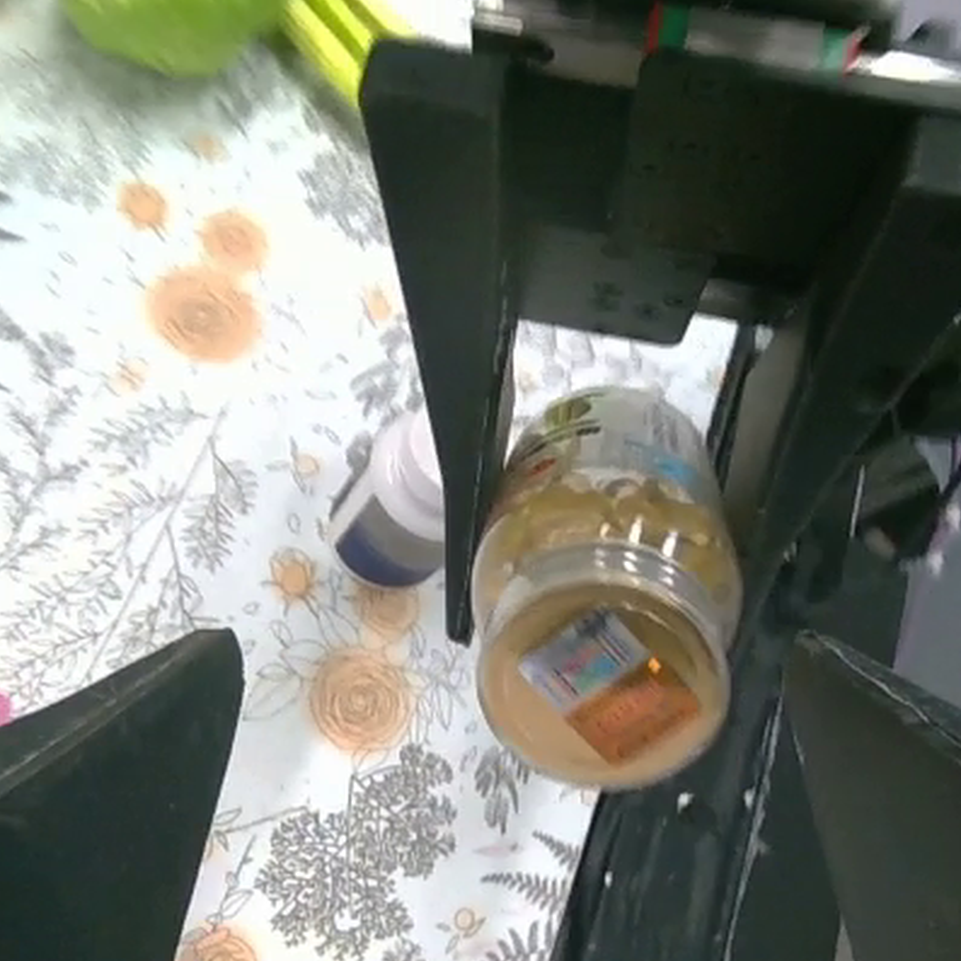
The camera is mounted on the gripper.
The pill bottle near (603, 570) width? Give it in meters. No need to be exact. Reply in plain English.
Approximately 0.05 m.
